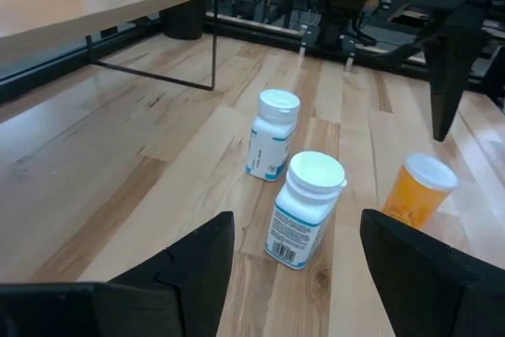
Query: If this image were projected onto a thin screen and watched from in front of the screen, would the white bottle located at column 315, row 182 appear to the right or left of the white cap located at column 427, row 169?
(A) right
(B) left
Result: (B) left
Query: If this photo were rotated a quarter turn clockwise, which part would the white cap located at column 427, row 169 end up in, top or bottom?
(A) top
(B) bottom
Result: (B) bottom
